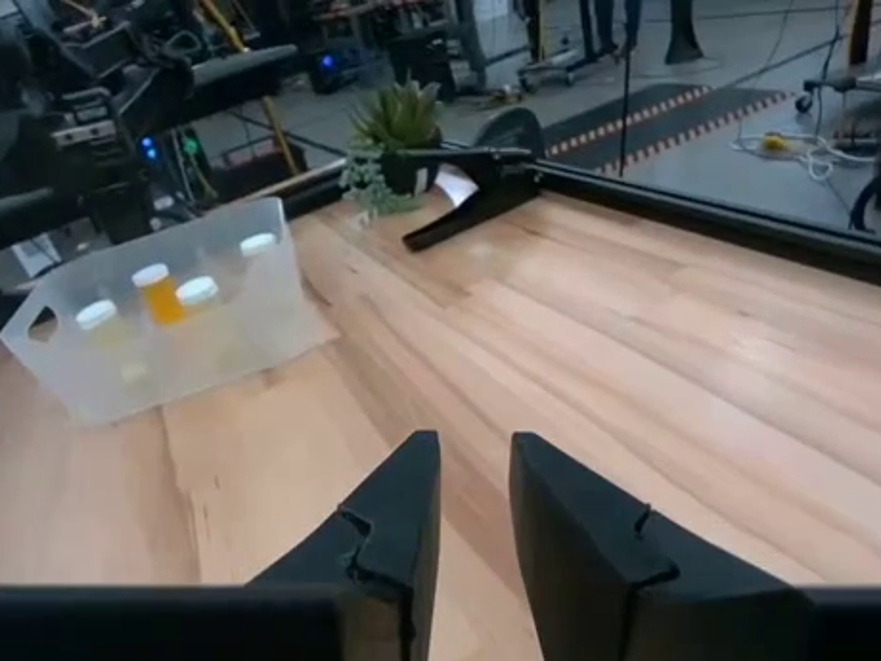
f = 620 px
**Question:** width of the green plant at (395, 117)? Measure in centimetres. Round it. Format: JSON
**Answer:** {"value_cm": 9}

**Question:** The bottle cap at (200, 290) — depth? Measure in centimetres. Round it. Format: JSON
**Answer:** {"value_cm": 41}

